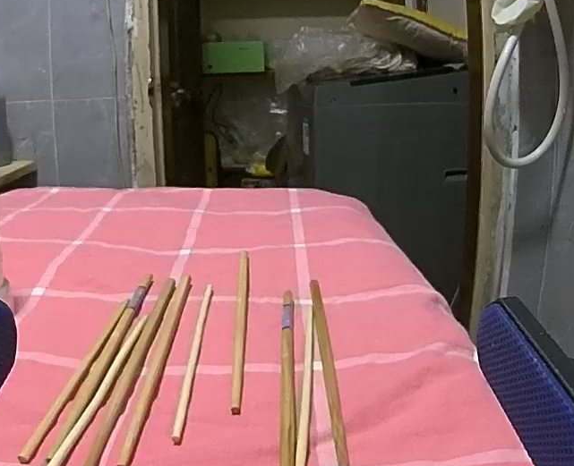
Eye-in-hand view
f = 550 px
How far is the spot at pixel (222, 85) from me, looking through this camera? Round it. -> Maybe 219 centimetres.
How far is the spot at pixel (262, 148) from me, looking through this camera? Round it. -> Maybe 226 centimetres.
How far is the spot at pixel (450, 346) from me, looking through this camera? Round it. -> Maybe 33 centimetres.
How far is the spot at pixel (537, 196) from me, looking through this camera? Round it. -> Maybe 106 centimetres.
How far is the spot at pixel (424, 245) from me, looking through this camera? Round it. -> Maybe 148 centimetres.
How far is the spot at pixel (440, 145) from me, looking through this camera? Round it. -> Maybe 142 centimetres.
